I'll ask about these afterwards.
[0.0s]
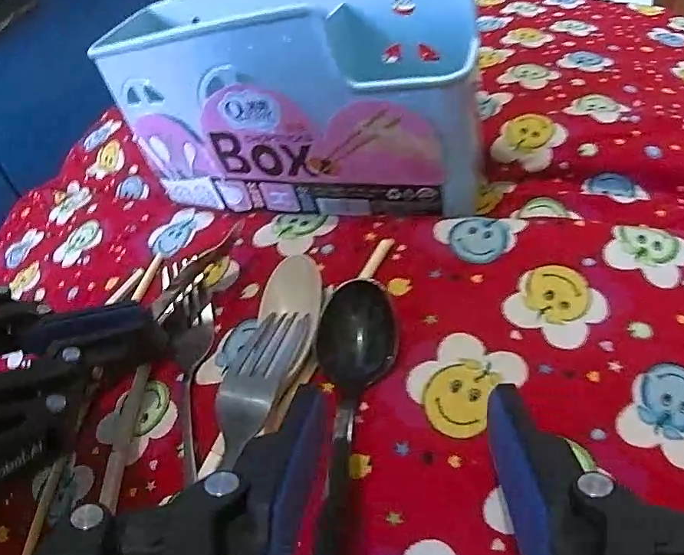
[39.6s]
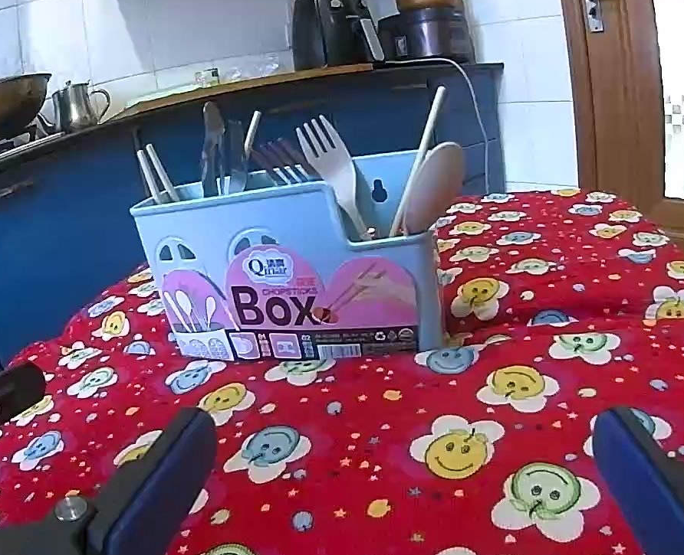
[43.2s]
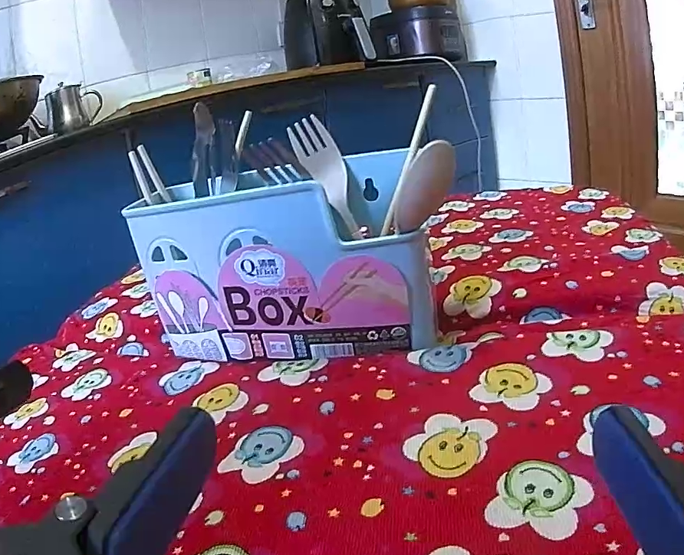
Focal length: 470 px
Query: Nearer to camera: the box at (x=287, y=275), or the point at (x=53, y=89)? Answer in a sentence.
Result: In this photo, of the box at (x=287, y=275) and the point at (x=53, y=89), the one closer to the camera is the box at (x=287, y=275).
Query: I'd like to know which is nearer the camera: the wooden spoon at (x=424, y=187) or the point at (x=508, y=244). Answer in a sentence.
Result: In the comparison between the wooden spoon at (x=424, y=187) and the point at (x=508, y=244), the closer to the camera is the wooden spoon at (x=424, y=187).
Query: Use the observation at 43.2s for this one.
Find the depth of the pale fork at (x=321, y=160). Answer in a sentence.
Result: From the lens, the pale fork at (x=321, y=160) is about 11.7 inches away.
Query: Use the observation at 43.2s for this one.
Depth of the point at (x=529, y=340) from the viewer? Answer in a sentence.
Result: From where the picture was taken, the point at (x=529, y=340) is about 9.5 inches away.
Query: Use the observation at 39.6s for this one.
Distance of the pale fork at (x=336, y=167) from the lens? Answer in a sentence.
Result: The pale fork at (x=336, y=167) has a depth from the camera of 11.7 inches.
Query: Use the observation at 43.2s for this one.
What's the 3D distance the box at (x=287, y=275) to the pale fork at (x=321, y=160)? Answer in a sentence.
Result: A string stretched from the box at (x=287, y=275) to the pale fork at (x=321, y=160) would measure 3.2 inches.
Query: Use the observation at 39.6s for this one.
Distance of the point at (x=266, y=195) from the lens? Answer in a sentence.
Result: The depth of the point at (x=266, y=195) is 9.8 inches.
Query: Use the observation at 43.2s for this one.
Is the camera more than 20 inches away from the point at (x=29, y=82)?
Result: yes
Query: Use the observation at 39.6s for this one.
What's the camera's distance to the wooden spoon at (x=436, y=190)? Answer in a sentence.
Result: The camera depth at the wooden spoon at (x=436, y=190) is 8.6 inches.
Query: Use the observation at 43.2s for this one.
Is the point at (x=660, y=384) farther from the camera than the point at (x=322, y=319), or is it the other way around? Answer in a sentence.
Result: Of the two, the point at (x=660, y=384) and the point at (x=322, y=319), the farther is the point at (x=322, y=319).
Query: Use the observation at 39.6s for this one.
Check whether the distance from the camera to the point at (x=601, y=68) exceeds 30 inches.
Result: yes
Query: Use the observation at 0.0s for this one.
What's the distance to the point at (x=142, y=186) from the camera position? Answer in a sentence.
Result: By my estimate, the point at (x=142, y=186) is 12.8 inches from the camera.
